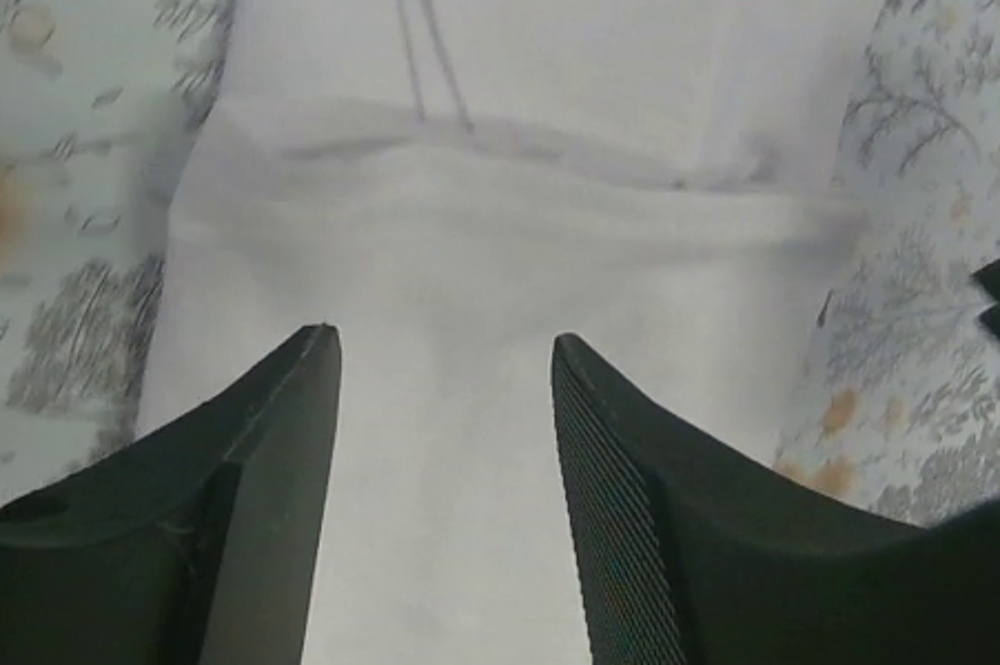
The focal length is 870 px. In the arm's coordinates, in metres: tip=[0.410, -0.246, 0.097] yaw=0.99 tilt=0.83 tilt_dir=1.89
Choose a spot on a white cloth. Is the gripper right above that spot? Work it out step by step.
White cloth: pixel (451, 258)
Going straight down, the gripper lands at: (256, 247)
Error right in the image ≈ 0.056 m
Error up in the image ≈ -0.011 m
Image right, in the arm's axes = (cos(yaw), sin(yaw)) = (cos(0.99), sin(0.99)) = (0.549, 0.836)
Image up, in the arm's axes = (-sin(yaw), cos(yaw)) = (-0.836, 0.549)
Move = error right * image right + error up * image up = 0.056 * (0.549, 0.836) + (-0.011) * (-0.836, 0.549) = (0.040, 0.041) m
Target = tip + move = (0.410, -0.246) + (0.040, 0.041) = (0.450, -0.205) m
Length of the move = sqrt(0.040^2 + 0.041^2) = 0.057 m
Lined up (within 0.02 m)? 0.057 >= 0.02, so no
